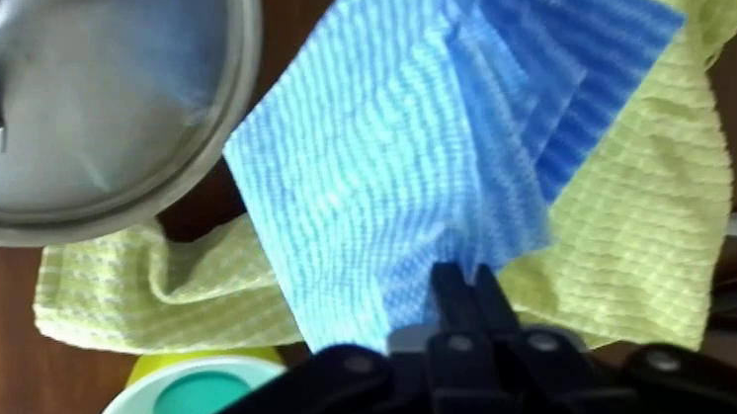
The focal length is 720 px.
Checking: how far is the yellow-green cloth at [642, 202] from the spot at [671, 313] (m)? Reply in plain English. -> Just about 0.078m.
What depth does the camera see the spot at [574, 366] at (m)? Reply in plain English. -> Somewhere near 0.121m.
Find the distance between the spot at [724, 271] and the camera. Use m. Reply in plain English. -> Somewhere near 0.533m.
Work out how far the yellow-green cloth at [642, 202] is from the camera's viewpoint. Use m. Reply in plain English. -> The camera is 0.382m from the yellow-green cloth at [642, 202].
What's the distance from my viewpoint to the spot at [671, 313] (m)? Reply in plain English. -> The depth is 0.417m.
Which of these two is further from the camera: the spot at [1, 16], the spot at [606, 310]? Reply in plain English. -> The spot at [606, 310] sits farther back.
